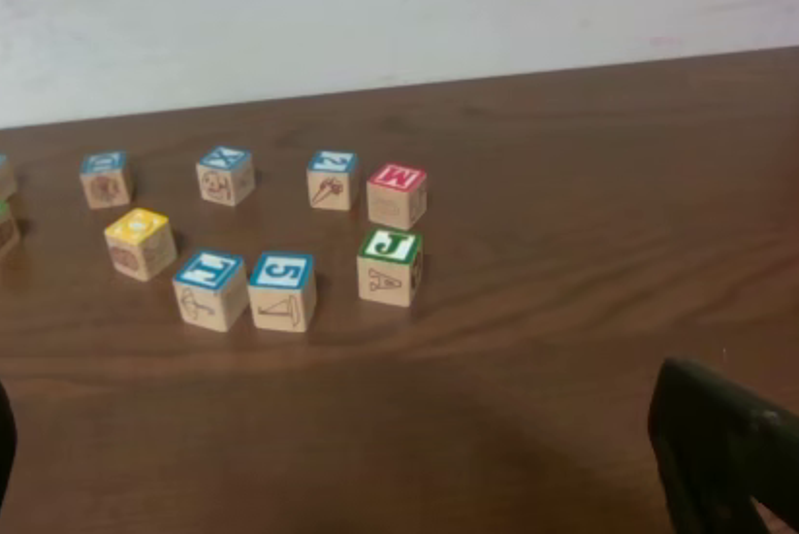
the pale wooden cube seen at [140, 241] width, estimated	4 centimeters
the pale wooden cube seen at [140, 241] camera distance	38 centimeters
